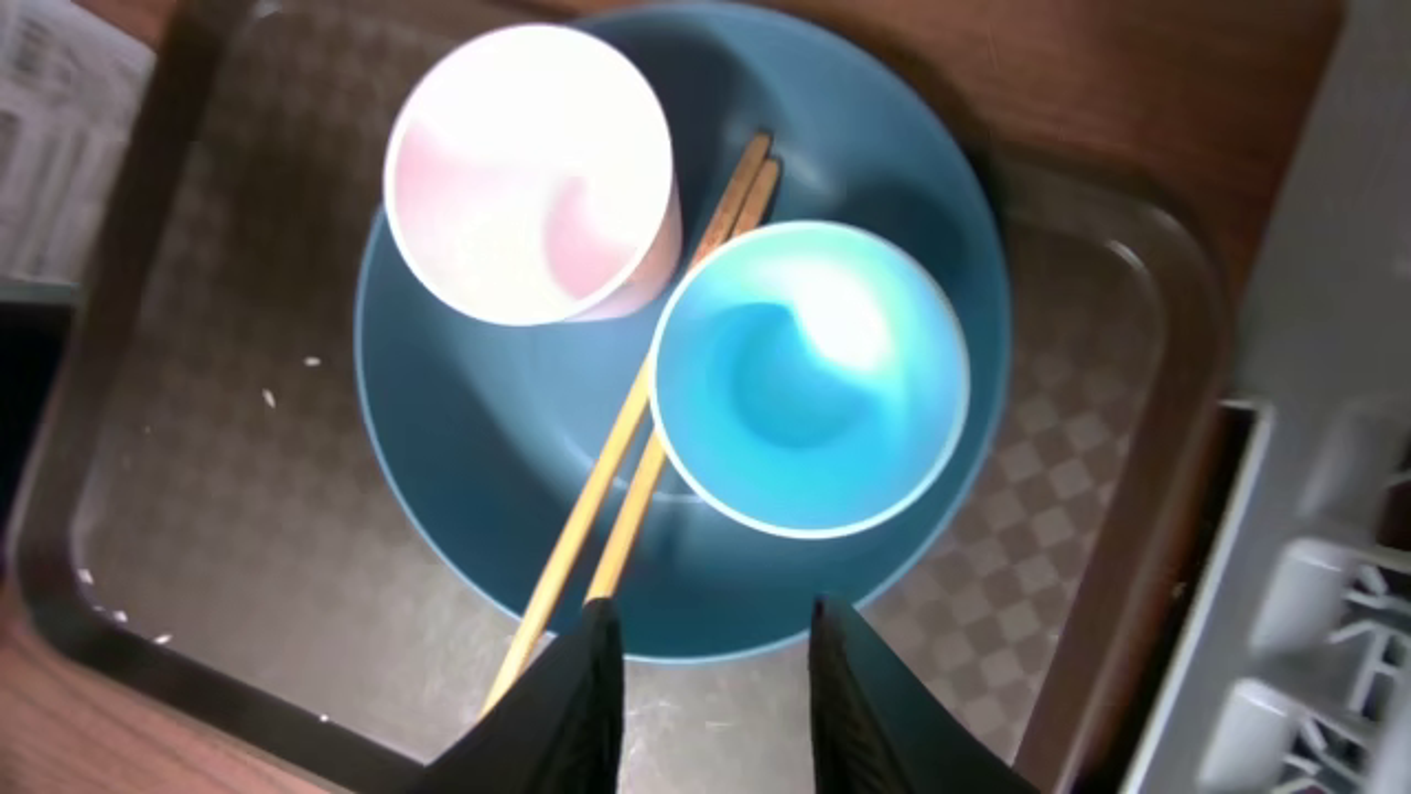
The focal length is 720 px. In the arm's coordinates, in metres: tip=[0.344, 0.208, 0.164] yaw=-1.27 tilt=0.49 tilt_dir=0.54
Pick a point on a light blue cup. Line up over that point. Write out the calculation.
Light blue cup: at (810, 378)
Going straight down, the gripper lands at: (760, 511)
Offset right in the picture ≈ 0.018 m
Offset up in the picture ≈ 0.049 m
Picture right, in the arm's axes = (cos(yaw), sin(yaw)) = (cos(-1.27), sin(-1.27)) = (0.296, -0.955)
Picture up, in the arm's axes = (-sin(yaw), cos(yaw)) = (0.955, 0.296)
Move = offset right · picture right + offset up · picture up = 0.018 · (0.296, -0.955) + 0.049 · (0.955, 0.296) = (0.052, -0.003) m
New position = tip + move = (0.344, 0.208) + (0.052, -0.003) = (0.396, 0.205) m
Length of the move = √(0.052² + (-0.003)²) = 0.052 m
Lined up already (within 0.02 m)? 0.052 ≥ 0.02, so no
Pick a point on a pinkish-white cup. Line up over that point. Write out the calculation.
Pinkish-white cup: at (525, 168)
Going straight down, the gripper lands at: (760, 511)
Offset right in the picture ≈ -0.074 m
Offset up in the picture ≈ 0.115 m
Picture right, in the arm's axes = (cos(yaw), sin(yaw)) = (cos(-1.27), sin(-1.27)) = (0.296, -0.955)
Picture up, in the arm's axes = (-sin(yaw), cos(yaw)) = (0.955, 0.296)
Move = offset right · picture right + offset up · picture up = -0.074 · (0.296, -0.955) + 0.115 · (0.955, 0.296) = (0.088, 0.105) m
New position = tip + move = (0.344, 0.208) + (0.088, 0.105) = (0.432, 0.313) m
Length of the move = √(0.088² + 0.105²) = 0.137 m
Lined up already (within 0.02 m)? 0.137 ≥ 0.02, so no
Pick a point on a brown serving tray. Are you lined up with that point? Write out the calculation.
Brown serving tray: at (232, 576)
Going straight down, the gripper lands at: (760, 511)
Offset right in the picture ≈ -0.215 m
Offset up in the picture ≈ -0.031 m
Picture right, in the arm's axes = (cos(yaw), sin(yaw)) = (cos(-1.27), sin(-1.27)) = (0.296, -0.955)
Picture up, in the arm's axes = (-sin(yaw), cos(yaw)) = (0.955, 0.296)
Move = offset right · picture right + offset up · picture up = -0.215 · (0.296, -0.955) + (-0.031) · (0.955, 0.296) = (-0.093, 0.196) m
New position = tip + move = (0.344, 0.208) + (-0.093, 0.196) = (0.251, 0.404) m
Length of the move = √((-0.093)² + 0.196²) = 0.217 m
Lined up (within 0.02 m)? 0.217 ≥ 0.02, so no
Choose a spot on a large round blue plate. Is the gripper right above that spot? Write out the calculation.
Large round blue plate: at (492, 400)
Going straight down, the gripper lands at: (760, 511)
Offset right in the picture ≈ -0.099 m
Offset up in the picture ≈ 0.041 m
Picture right, in the arm's axes = (cos(yaw), sin(yaw)) = (cos(-1.27), sin(-1.27)) = (0.296, -0.955)
Picture up, in the arm's axes = (-sin(yaw), cos(yaw)) = (0.955, 0.296)
Move = offset right · picture right + offset up · picture up = -0.099 · (0.296, -0.955) + 0.041 · (0.955, 0.296) = (0.010, 0.107) m
New position = tip + move = (0.344, 0.208) + (0.010, 0.107) = (0.354, 0.315) m
Length of the move = √(0.010² + 0.107²) = 0.107 m
Lined up (within 0.02 m)? 0.107 ≥ 0.02, so no
